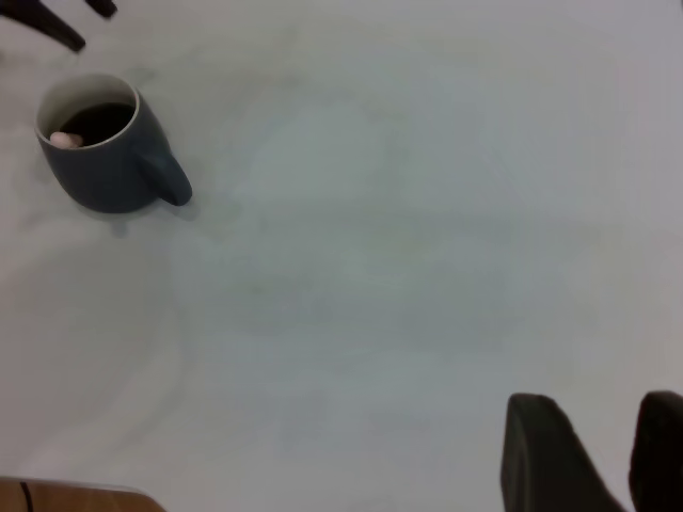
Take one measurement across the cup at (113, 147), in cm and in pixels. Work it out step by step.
True size: about 9.0 cm
Opposite edges: (57, 177), (158, 124)
Size in pixels = sqrt((158 - 57)^2 + (177 - 124)^2) = 114 px
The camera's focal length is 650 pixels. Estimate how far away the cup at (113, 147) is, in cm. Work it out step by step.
Depth = focal length * true size / size in pixels = 650 * 9.0 / 114 = 51.3 cm
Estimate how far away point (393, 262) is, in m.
0.543
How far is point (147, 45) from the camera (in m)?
0.670
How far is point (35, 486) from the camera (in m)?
0.453
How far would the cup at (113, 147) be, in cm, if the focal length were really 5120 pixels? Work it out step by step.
Depth = focal length * true size / size in pixels = 5120 * 9.0 / 114 = 404.2 cm
